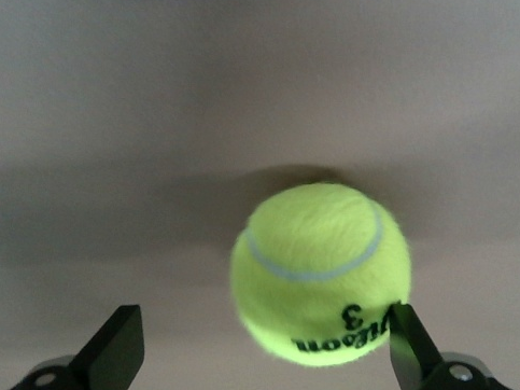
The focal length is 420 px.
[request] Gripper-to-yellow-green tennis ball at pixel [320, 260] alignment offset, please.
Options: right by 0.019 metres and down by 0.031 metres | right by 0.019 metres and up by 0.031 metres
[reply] right by 0.019 metres and up by 0.031 metres
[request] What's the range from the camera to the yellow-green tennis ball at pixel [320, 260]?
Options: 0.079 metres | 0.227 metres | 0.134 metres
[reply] 0.134 metres
